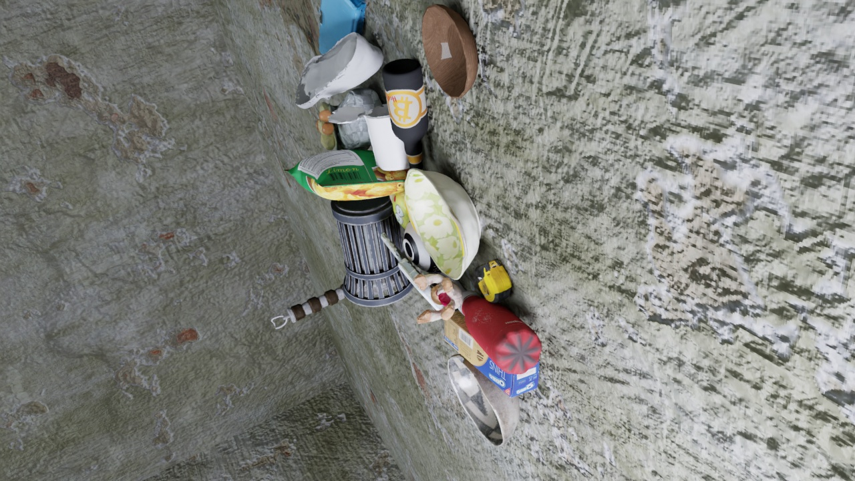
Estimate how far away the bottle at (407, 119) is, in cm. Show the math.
Opposite edges: (399, 59), (418, 168)
Physical size ≈ 17.4 cm
Apparent size = sqrt((418 - 399)^2 + (168 - 59)^2) = 111 px
Focal length ≈ 610 px
Depth = focal length * physical size / apparent size = 610 * 17.4 / 111 = 95.6 cm
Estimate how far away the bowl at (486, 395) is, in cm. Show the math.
Opposite edges: (447, 366), (518, 419)
Physical size ≈ 15.9 cm
Apparent size = sqrt((518 - 447)^2 + (419 - 366)^2) = 89 px
Depth = focal length * physical size / apparent size = 610 * 15.9 / 89 = 109.0 cm
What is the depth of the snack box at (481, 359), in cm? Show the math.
Opposite edges: (444, 326), (537, 387)
Physical size ≈ 18.7 cm
Apparent size = sqrt((537 - 444)^2 + (387 - 326)^2) = 111 px
Depth = focal length * physical size / apparent size = 610 * 18.7 / 111 = 102.8 cm
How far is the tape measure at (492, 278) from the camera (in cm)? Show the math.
Opposite edges: (485, 264), (503, 300)
Physical size ≈ 6.2 cm
Apparent size = sqrt((503 - 485)^2 + (300 - 264)^2) = 40 px
Depth = focal length * physical size / apparent size = 610 * 6.2 / 40 = 94.5 cm
